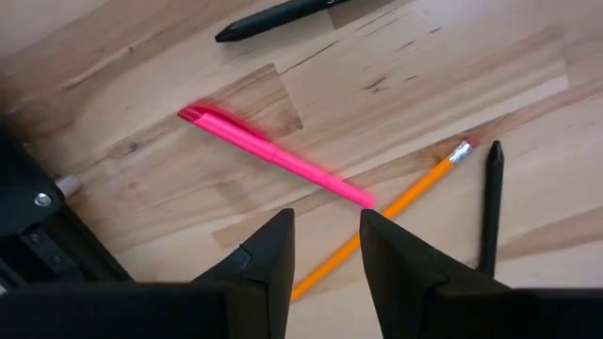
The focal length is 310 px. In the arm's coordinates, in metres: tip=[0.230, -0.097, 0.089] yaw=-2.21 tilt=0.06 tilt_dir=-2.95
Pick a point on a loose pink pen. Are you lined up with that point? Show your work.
Loose pink pen: at (273, 154)
Going straight down, the gripper lands at: (313, 145)
Error right in the picture ≈ -0.025 m
Error up in the picture ≈ -0.003 m
Picture right, in the arm's axes = (cos(yaw), sin(yaw)) = (cos(-2.21), sin(-2.21)) = (-0.597, -0.803)
Picture up, in the arm's axes = (-sin(yaw), cos(yaw)) = (0.803, -0.597)
Move = error right × picture right + error up × picture up = -0.025 × (-0.597, -0.803) + (-0.003) × (0.803, -0.597) = (0.013, 0.022) m
Goal = tip + move = (0.230, -0.097) + (0.013, 0.022) = (0.243, -0.075) m
Distance to move = √(0.013² + 0.022²) = 0.026 m
Lined up (within 0.02 m)? 0.026 ≥ 0.02, so no
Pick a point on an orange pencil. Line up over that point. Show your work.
Orange pencil: at (396, 212)
Going straight down, the gripper lands at: (313, 145)
Error right in the picture ≈ 0.057 m
Error up in the picture ≈ -0.047 m
Picture right, in the arm's axes = (cos(yaw), sin(yaw)) = (cos(-2.21), sin(-2.21)) = (-0.597, -0.803)
Picture up, in the arm's axes = (-sin(yaw), cos(yaw)) = (0.803, -0.597)
Move = error right × picture right + error up × picture up = 0.057 × (-0.597, -0.803) + (-0.047) × (0.803, -0.597) = (-0.072, -0.018) m
Goal = tip + move = (0.230, -0.097) + (-0.072, -0.018) = (0.158, -0.115) m
Distance to move = √((-0.072)² + (-0.018)²) = 0.074 m
Lined up already (within 0.02 m)? 0.074 ≥ 0.02, so no
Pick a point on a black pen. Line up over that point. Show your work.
Black pen: at (490, 203)
Going straight down, the gripper lands at: (313, 145)
Error right in the picture ≈ 0.120 m
Error up in the picture ≈ -0.039 m
Picture right, in the arm's axes = (cos(yaw), sin(yaw)) = (cos(-2.21), sin(-2.21)) = (-0.597, -0.803)
Picture up, in the arm's axes = (-sin(yaw), cos(yaw)) = (0.803, -0.597)
Move = error right × picture right + error up × picture up = 0.120 × (-0.597, -0.803) + (-0.039) × (0.803, -0.597) = (-0.103, -0.073) m
Goal = tip + move = (0.230, -0.097) + (-0.103, -0.073) = (0.127, -0.170) m
Distance to move = √((-0.103)² + (-0.073)²) = 0.126 m
Lined up already (within 0.02 m)? 0.126 ≥ 0.02, so no
